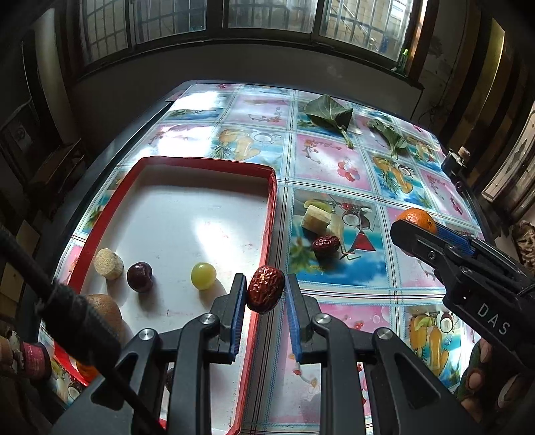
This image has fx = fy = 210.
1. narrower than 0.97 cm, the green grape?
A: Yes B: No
B
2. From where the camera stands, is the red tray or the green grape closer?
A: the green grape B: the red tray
A
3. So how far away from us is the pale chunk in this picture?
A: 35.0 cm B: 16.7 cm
B
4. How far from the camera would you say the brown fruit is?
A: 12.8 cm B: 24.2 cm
A
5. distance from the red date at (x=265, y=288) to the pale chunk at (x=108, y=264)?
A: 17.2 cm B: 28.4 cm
A
